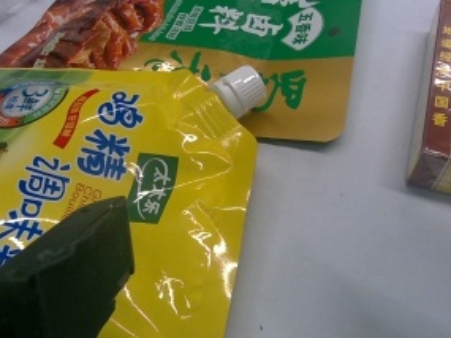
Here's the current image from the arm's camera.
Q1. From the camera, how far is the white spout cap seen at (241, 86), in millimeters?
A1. approximately 166mm

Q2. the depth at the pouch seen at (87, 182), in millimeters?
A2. approximately 149mm

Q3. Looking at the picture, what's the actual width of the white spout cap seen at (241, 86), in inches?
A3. approximately 0.9in

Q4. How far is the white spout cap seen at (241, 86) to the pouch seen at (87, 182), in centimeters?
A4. approximately 8.3cm

